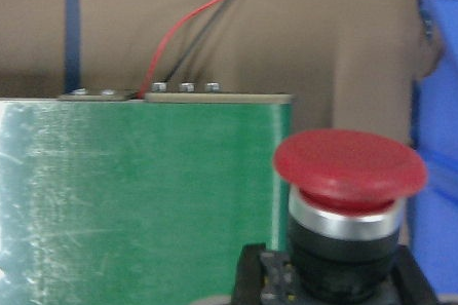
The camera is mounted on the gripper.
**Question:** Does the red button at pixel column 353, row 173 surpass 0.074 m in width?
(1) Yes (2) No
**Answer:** (2) No

